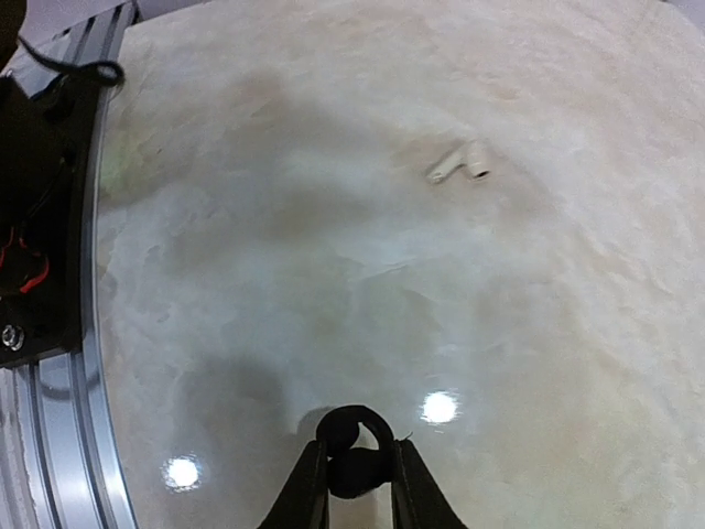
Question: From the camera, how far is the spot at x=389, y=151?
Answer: 17.5 centimetres

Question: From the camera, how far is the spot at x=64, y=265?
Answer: 14.1 centimetres

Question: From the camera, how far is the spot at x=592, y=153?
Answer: 18.2 centimetres

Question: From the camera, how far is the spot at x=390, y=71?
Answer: 20.0 centimetres

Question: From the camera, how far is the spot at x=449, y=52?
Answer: 21.1 centimetres

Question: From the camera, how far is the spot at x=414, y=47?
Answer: 21.1 centimetres

